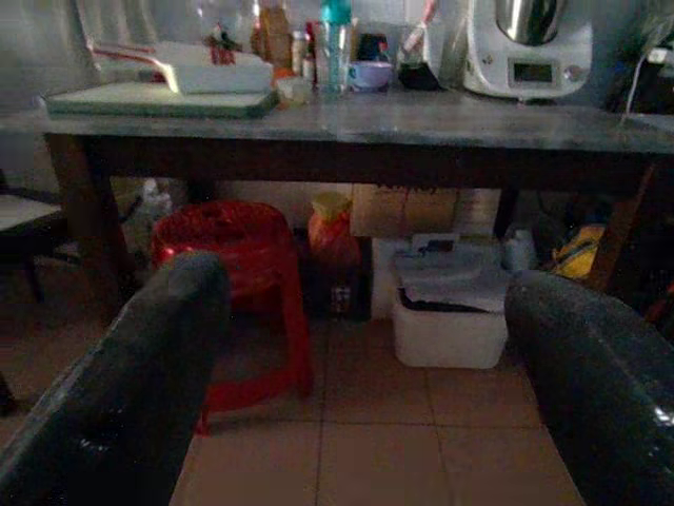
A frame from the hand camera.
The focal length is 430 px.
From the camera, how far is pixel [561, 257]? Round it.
112 cm

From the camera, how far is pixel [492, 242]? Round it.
127 cm

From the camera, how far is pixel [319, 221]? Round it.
130 cm

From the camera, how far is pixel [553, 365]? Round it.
8 cm

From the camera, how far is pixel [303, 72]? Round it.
114 cm

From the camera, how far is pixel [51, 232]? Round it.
100 cm

